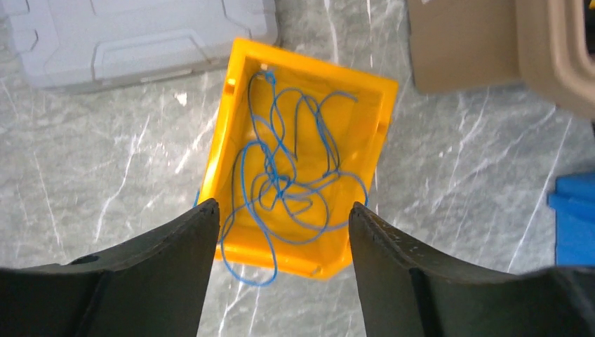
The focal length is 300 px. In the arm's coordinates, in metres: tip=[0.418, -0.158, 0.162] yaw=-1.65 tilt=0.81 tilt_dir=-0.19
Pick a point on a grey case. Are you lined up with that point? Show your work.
Grey case: pixel (92, 45)
Going straight down, the gripper lands at: (274, 176)
Error right in the picture ≈ -0.137 m
Error up in the picture ≈ 0.104 m
Picture right, in the arm's axes = (cos(yaw), sin(yaw)) = (cos(-1.65), sin(-1.65)) = (-0.079, -0.997)
Picture up, in the arm's axes = (-sin(yaw), cos(yaw)) = (0.997, -0.079)
Move = error right · picture right + error up · picture up = -0.137 · (-0.079, -0.997) + 0.104 · (0.997, -0.079) = (0.115, 0.128) m
Goal = tip + move = (0.418, -0.158) + (0.115, 0.128) = (0.533, -0.030) m
Distance to move = √(0.115² + 0.128²) = 0.172 m
Lined up (within 0.02 m)? 0.172 ≥ 0.02, so no
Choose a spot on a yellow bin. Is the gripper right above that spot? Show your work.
Yellow bin: pixel (358, 119)
Going straight down, the gripper lands at: (274, 176)
Error right in the picture ≈ 0.071 m
Error up in the picture ≈ 0.052 m
Picture right, in the arm's axes = (cos(yaw), sin(yaw)) = (cos(-1.65), sin(-1.65)) = (-0.079, -0.997)
Picture up, in the arm's axes = (-sin(yaw), cos(yaw)) = (0.997, -0.079)
Move = error right · picture right + error up · picture up = 0.071 · (-0.079, -0.997) + 0.052 · (0.997, -0.079) = (0.046, -0.075) m
Goal = tip + move = (0.418, -0.158) + (0.046, -0.075) = (0.464, -0.233) m
Distance to move = √(0.046² + (-0.075)²) = 0.088 m
Lined up (within 0.02 m)? 0.088 ≥ 0.02, so no
